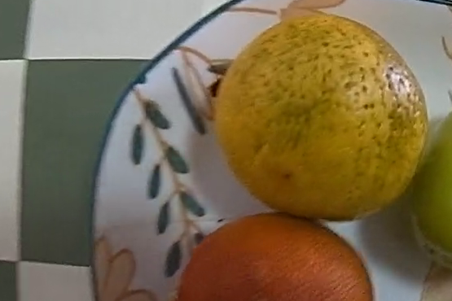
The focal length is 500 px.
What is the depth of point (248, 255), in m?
0.125
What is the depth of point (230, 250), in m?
0.129
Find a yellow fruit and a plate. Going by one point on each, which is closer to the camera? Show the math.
Yellow fruit: pixel (320, 113), depth ≈ 11.4 cm
Plate: pixel (166, 186), depth ≈ 16.1 cm
Depths: 11.4 < 16.1
Answer: yellow fruit
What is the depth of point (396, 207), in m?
0.174
